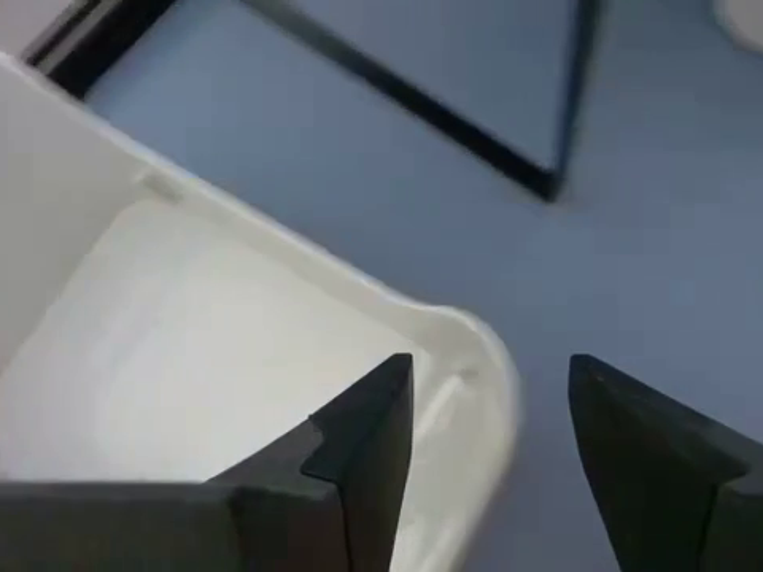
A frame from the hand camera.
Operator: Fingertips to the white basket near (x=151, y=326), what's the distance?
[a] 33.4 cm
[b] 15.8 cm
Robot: b
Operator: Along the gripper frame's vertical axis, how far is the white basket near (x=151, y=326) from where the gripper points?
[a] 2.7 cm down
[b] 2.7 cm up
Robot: a
